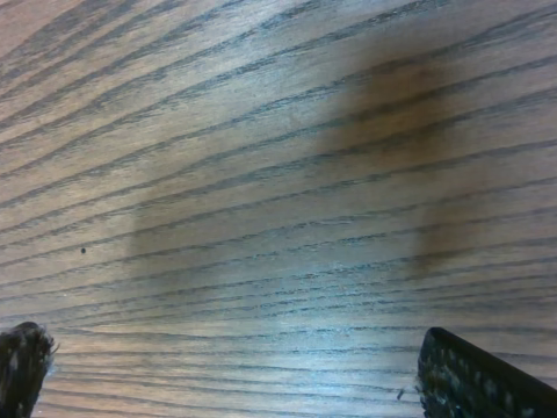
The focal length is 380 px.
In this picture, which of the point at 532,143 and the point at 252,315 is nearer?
the point at 532,143

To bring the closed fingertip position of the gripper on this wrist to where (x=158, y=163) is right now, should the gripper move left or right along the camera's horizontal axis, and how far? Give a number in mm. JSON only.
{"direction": "left", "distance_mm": 29}

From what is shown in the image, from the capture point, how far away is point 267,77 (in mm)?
105

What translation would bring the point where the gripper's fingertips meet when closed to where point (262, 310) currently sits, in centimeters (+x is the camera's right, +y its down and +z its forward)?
(0.4, 0.2, 3.9)

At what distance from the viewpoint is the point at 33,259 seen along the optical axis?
0.468 ft

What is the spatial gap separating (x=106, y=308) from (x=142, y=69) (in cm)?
9.4

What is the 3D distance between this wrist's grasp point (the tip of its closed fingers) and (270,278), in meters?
0.037

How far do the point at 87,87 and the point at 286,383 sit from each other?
127 mm

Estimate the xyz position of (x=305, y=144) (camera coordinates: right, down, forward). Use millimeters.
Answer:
(8, -19, 111)

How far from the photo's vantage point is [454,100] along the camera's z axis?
0.101 metres

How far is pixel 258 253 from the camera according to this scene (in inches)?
4.95

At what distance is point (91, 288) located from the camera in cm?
14.3

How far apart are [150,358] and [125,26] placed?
125mm

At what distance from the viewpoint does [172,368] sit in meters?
0.151

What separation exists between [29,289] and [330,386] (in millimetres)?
128

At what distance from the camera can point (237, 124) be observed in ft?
0.365

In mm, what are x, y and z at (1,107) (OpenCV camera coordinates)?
(-96, -35, 121)

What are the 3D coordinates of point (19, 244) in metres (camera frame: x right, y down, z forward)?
(-0.105, 0.014, 0.141)

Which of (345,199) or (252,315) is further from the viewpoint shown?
(252,315)

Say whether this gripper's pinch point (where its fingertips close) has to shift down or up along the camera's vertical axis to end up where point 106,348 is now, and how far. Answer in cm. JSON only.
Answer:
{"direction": "down", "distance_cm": 2.5}

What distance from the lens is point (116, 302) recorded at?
0.470 ft

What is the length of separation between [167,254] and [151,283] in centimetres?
1.6

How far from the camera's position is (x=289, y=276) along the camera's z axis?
0.127 meters

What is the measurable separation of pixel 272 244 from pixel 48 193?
85 mm
